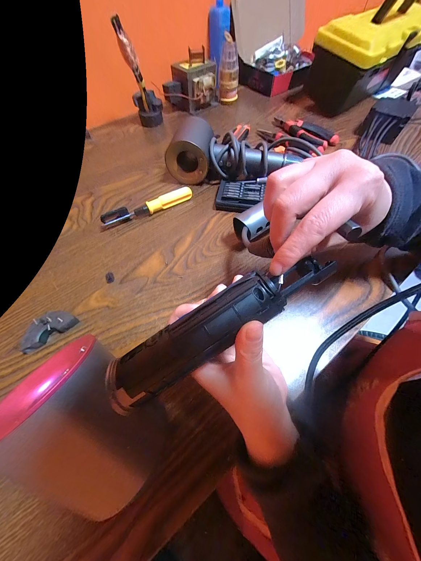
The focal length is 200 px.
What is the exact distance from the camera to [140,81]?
431 mm

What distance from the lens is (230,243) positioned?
31.5 cm

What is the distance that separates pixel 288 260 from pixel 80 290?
0.272 meters

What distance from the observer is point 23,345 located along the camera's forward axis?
0.229 m

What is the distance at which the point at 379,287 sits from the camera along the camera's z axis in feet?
0.893

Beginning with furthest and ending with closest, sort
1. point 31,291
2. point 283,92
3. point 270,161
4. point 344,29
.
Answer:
point 283,92, point 344,29, point 270,161, point 31,291

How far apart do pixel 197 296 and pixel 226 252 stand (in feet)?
0.276

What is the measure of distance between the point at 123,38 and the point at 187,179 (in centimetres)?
27.0

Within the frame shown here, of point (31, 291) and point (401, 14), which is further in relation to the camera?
point (401, 14)

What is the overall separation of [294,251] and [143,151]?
1.510 feet

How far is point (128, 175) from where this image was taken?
0.407 metres

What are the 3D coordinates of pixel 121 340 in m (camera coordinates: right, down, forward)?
(-0.107, 0.072, 0.245)

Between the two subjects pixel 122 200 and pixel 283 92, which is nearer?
pixel 122 200

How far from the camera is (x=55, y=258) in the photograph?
304mm

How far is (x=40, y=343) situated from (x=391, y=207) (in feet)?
1.212

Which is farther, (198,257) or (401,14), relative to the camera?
(401,14)

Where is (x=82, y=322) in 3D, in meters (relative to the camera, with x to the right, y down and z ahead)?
(-0.162, 0.053, 0.256)

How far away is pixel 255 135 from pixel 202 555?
784 millimetres

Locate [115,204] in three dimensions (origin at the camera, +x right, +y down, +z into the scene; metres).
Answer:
(-0.169, -0.135, 0.360)

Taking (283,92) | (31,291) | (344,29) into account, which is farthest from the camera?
(283,92)

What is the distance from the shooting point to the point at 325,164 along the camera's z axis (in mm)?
134

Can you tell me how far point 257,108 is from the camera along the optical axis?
0.578 metres

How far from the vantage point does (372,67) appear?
0.410m
